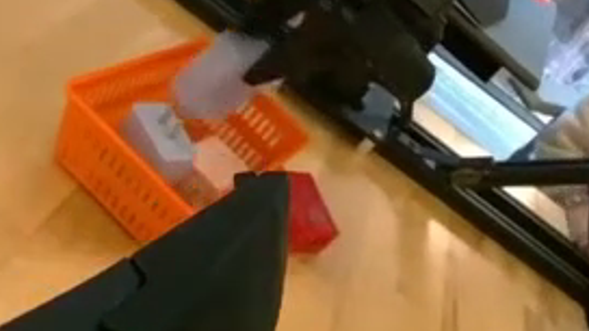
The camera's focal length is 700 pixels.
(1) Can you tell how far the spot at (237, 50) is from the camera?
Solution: Somewhere near 46.2 cm.
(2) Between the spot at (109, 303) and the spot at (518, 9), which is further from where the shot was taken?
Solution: That would be the spot at (518, 9).
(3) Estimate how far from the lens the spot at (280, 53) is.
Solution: The camera is 45.4 cm from the spot at (280, 53).
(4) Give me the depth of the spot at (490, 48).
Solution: Maybe 98.5 cm.
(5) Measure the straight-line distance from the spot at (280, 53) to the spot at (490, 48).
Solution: I'd say 61.4 cm.
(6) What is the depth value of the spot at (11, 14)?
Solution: The spot at (11, 14) sits about 51.6 cm away.
